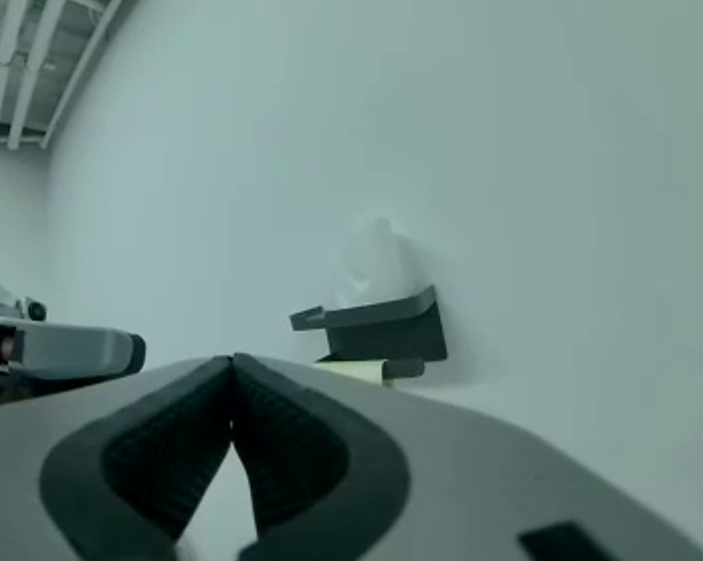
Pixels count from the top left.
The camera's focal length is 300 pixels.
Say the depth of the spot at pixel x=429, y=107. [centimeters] 38.6 cm.
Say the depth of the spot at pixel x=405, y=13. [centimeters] 37.2 cm.
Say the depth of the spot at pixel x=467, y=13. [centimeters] 33.9 cm.
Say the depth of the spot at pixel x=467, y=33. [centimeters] 34.5 cm.
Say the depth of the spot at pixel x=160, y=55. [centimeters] 65.7 cm.
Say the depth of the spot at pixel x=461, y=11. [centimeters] 34.1 cm.
